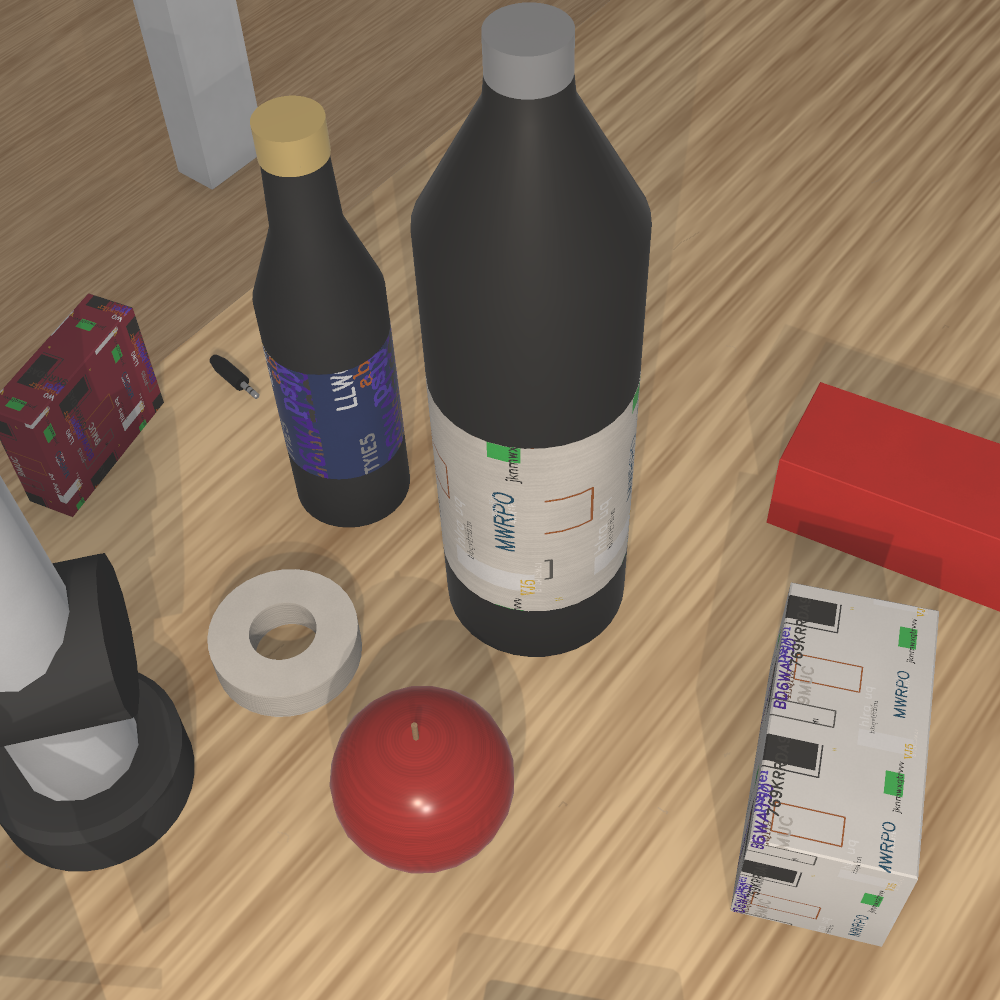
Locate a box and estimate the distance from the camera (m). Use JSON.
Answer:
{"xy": [840, 766], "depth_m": 0.536}

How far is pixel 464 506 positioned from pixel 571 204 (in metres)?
0.163

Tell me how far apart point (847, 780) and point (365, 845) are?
194 millimetres

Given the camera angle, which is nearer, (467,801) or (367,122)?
(467,801)

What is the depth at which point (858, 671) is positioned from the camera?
1.845 ft

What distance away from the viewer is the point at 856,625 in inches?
22.68

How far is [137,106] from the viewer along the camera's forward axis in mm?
2328

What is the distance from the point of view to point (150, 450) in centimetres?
74.2

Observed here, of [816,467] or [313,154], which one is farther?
[816,467]

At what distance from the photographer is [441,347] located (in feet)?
1.678

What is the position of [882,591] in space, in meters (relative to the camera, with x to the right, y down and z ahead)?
(0.188, 0.045, 0.672)

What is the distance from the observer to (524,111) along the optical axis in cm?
44.3

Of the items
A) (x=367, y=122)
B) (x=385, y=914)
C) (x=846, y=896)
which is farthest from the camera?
(x=367, y=122)

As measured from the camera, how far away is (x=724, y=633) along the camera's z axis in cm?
66.0

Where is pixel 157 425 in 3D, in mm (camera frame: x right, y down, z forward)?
(-189, -41, 753)

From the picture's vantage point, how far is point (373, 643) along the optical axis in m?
0.662

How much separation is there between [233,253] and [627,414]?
5.402 ft

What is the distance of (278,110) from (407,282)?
27.5cm
